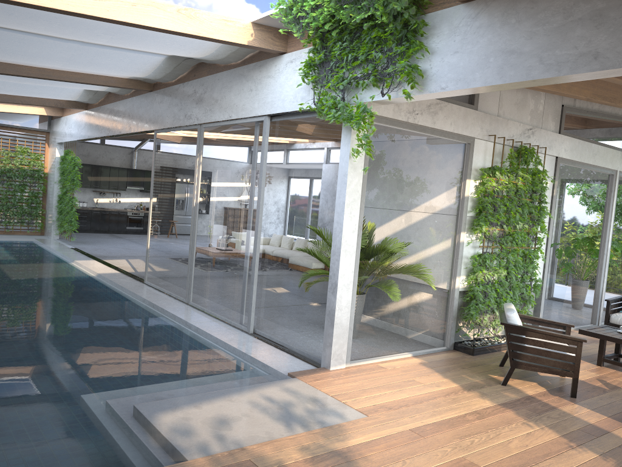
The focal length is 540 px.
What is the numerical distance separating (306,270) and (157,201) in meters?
4.32

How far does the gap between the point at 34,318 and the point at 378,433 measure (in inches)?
194

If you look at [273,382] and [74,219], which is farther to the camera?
[74,219]

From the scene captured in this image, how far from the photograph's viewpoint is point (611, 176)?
901 cm

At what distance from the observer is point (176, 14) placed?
18.0 ft

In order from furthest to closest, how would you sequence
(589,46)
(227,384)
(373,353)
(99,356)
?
(373,353) > (99,356) > (227,384) > (589,46)

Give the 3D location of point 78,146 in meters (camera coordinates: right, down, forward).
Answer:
(-7.83, -2.93, 18.10)

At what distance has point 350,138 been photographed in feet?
17.7

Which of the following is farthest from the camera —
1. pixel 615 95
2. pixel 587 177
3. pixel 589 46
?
pixel 587 177

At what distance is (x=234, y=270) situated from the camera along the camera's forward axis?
7.15 meters

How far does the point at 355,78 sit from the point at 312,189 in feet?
4.44

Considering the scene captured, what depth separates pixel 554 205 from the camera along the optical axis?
7.92m

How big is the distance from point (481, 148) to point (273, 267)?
3.00m

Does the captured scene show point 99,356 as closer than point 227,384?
No

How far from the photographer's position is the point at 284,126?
6478mm

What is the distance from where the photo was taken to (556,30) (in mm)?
3722

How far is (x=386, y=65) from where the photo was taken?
487cm

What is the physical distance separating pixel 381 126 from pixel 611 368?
409 cm

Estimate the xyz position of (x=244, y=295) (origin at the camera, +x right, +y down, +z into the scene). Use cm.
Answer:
(-86, 80, 693)

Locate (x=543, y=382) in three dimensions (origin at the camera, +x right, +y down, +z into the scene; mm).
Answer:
(2471, 1586, 5729)

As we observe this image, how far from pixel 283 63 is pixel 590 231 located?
18.9 feet

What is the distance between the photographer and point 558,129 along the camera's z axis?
7810mm
